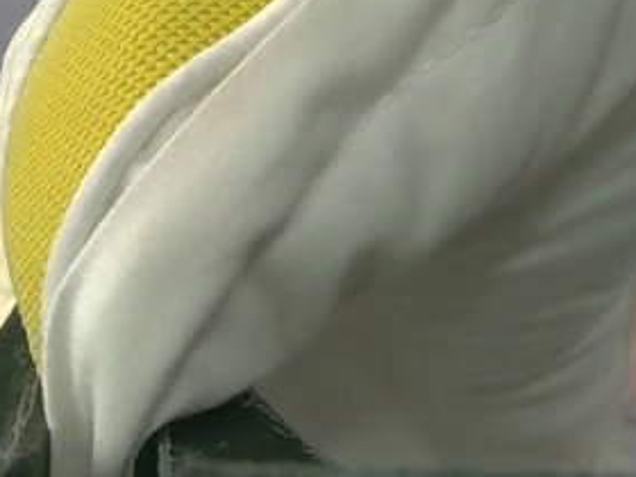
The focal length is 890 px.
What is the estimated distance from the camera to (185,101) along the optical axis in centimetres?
8.6

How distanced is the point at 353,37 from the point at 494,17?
0.71 inches

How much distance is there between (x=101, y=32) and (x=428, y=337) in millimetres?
93

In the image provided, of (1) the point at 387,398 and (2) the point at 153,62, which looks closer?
(2) the point at 153,62

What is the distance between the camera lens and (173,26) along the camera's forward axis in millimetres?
87

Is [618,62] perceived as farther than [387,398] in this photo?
No

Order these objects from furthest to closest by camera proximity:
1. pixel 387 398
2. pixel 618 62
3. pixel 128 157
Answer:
pixel 387 398 > pixel 618 62 > pixel 128 157

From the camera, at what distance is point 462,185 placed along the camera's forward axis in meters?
0.106

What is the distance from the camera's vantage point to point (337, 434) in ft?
0.535

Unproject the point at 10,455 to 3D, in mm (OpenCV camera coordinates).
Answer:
(-26, 18, 73)

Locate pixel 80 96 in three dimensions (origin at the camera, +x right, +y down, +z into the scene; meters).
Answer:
(-0.025, -0.015, 0.089)

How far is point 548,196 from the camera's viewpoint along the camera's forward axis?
148 millimetres

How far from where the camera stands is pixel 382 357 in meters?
0.160

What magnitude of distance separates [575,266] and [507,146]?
6.3 cm

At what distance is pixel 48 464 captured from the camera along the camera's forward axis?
7.4 cm

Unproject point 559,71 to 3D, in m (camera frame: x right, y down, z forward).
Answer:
(0.028, -0.020, 0.109)

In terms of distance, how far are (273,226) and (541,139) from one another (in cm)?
4.1

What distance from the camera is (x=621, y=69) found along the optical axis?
122mm

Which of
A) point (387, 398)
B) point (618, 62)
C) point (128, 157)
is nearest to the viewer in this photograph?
point (128, 157)

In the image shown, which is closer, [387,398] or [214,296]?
[214,296]

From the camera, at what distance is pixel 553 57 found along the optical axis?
0.349 ft

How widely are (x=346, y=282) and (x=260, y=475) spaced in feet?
0.222
